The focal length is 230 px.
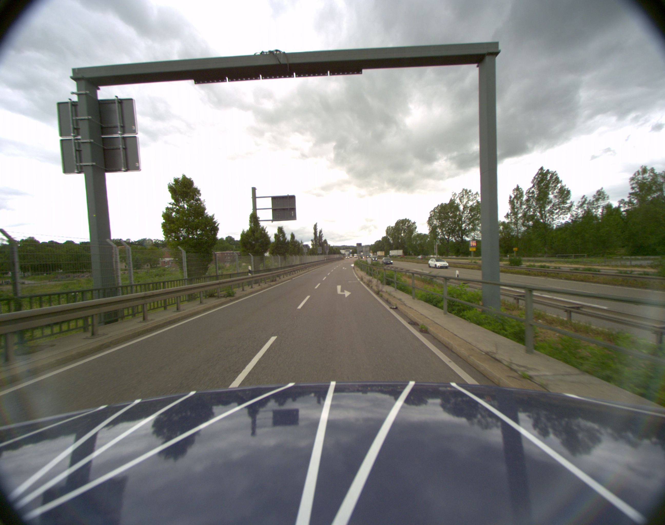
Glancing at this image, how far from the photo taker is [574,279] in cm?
1828

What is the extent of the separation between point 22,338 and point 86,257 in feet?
9.34

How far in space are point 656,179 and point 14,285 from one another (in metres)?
61.7

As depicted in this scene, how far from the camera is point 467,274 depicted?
2670 cm

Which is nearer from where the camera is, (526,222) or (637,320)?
(637,320)

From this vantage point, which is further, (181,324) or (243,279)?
(243,279)

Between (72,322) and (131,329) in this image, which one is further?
(131,329)

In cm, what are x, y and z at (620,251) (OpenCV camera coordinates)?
(5501, -254, 4478)

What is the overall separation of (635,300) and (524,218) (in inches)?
2118

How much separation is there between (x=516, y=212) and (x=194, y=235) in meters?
68.9

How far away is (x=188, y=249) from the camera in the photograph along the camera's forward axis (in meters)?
10.2

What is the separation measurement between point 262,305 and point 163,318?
3381 millimetres

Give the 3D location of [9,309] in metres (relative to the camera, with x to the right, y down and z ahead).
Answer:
(-5.76, 0.79, 4.15)

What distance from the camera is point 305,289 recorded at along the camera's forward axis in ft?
49.1

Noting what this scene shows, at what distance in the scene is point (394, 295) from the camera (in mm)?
10734

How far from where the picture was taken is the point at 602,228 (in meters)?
47.1

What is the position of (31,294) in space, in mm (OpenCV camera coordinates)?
(-6113, 586, 4730)

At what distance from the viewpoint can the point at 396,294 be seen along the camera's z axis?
10831 mm

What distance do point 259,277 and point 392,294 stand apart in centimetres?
890

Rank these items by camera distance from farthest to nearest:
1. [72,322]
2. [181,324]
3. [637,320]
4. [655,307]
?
1. [655,307]
2. [637,320]
3. [181,324]
4. [72,322]

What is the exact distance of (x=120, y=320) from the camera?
6.42 meters

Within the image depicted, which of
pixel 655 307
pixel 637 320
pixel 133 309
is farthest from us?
pixel 655 307

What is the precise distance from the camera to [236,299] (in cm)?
1090
